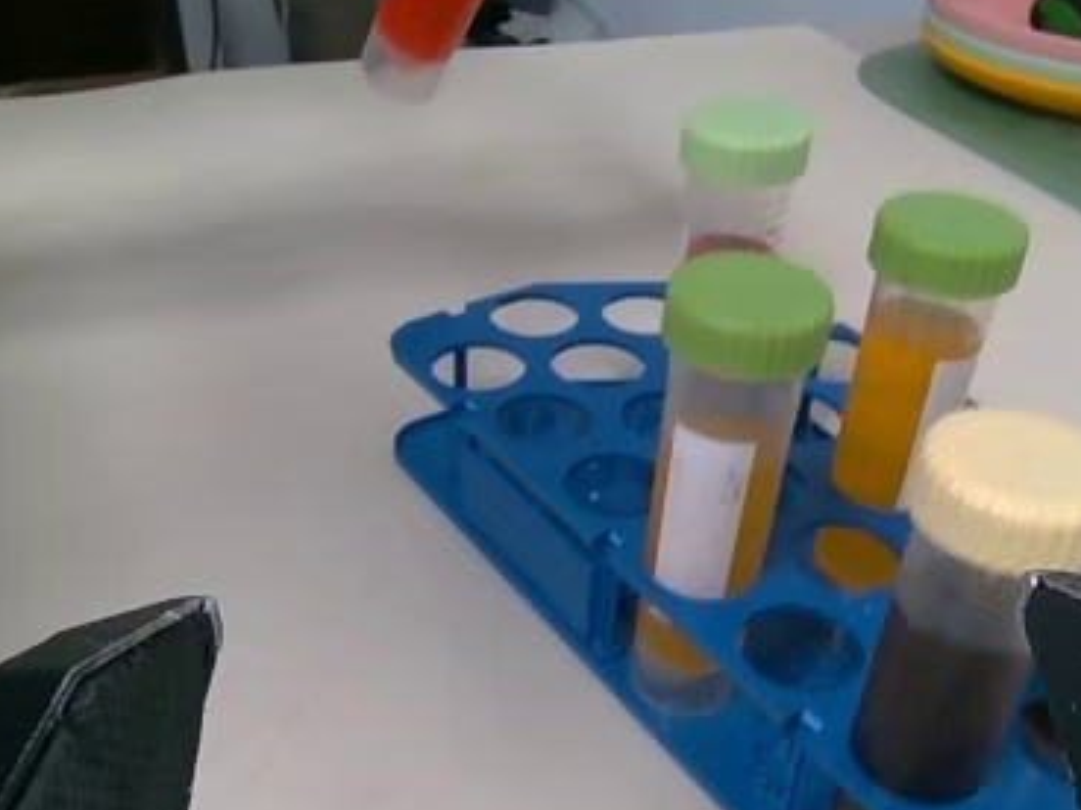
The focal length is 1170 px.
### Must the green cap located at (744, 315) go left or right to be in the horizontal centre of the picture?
left

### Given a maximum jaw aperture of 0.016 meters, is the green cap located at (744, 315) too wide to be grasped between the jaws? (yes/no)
yes

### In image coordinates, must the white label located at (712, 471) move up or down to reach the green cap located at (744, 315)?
up

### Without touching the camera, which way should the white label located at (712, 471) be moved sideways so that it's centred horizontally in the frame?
left

